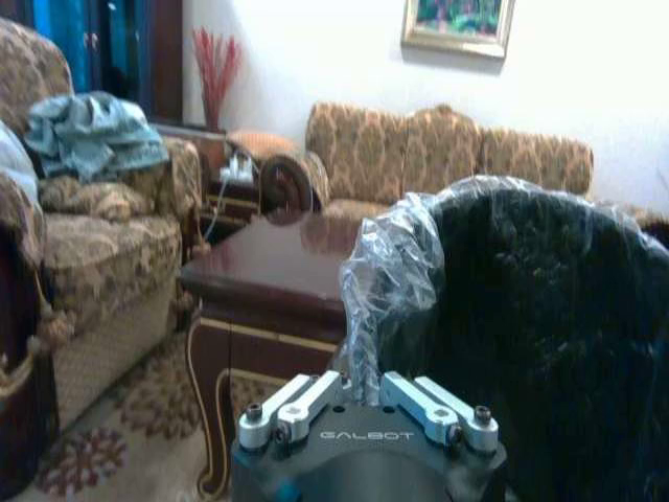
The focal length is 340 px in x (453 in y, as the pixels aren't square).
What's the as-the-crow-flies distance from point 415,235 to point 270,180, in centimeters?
Best guess: 188.1 centimeters.

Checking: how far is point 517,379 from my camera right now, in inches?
10.3 inches or so.

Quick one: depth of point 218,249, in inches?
That's 38.1 inches.

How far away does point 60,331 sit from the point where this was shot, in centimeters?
Its depth is about 89.4 centimeters.

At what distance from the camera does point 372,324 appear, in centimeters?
Looks like 19.2 centimeters.

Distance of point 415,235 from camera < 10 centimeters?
No

